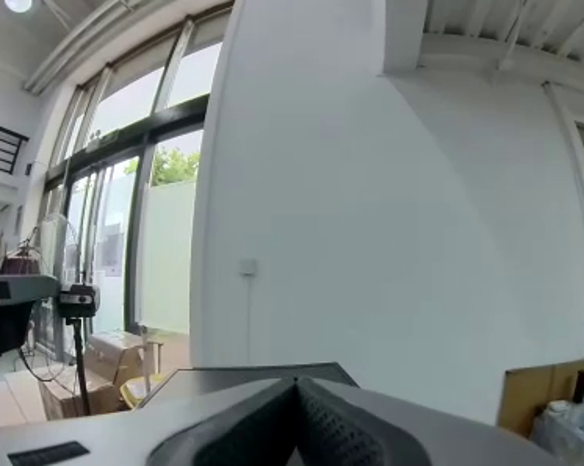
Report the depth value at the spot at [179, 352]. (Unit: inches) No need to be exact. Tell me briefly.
Seen from the camera, the spot at [179, 352] lies at a depth of 63 inches.
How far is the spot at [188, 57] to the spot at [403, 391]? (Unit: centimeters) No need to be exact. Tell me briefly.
The real-world distance between the spot at [188, 57] and the spot at [403, 391] is approximately 365 centimeters.
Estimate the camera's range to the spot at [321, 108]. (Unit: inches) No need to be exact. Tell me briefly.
The range from the camera to the spot at [321, 108] is 52 inches.
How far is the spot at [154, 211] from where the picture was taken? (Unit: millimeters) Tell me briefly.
Relative to the camera, the spot at [154, 211] sits at a depth of 1993 millimeters.
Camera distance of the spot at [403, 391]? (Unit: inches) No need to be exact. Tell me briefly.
The spot at [403, 391] lies at roughly 36 inches from the camera.
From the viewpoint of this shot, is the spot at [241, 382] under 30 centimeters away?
no
